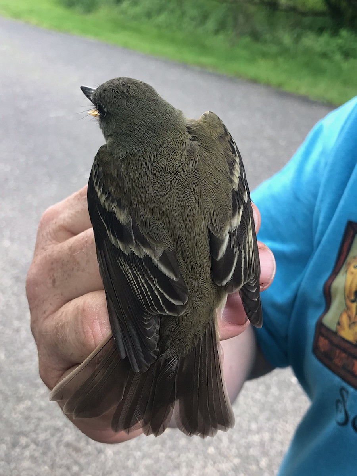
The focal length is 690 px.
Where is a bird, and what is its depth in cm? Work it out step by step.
Pixel: (164, 265)
Endpoints: (158, 433), (167, 102)
Size in the image = sqrt((167 - 158)**2 + (433 - 102)**2) = 331 px
Actual size ~ 10.8 cm
Distance from the camera = focal length * actual size / size in the image = 690 * 10.8 / 331 = 22.5 cm
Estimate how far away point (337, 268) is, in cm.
24.3
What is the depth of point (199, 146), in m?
0.234
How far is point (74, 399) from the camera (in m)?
0.224
